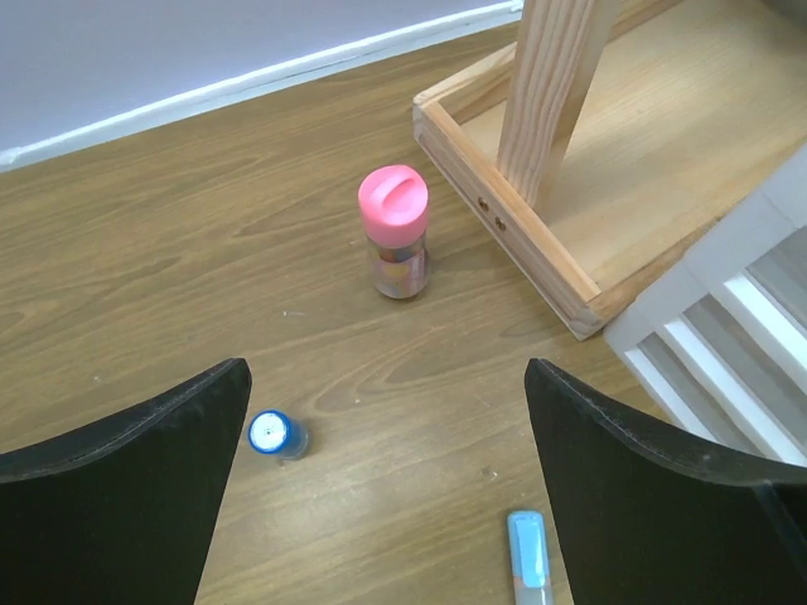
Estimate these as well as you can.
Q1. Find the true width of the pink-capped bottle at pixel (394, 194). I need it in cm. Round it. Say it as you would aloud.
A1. four centimetres

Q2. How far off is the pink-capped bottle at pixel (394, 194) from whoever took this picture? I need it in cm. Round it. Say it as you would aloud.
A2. twenty-nine centimetres

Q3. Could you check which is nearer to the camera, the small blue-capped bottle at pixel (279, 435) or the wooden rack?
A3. the small blue-capped bottle

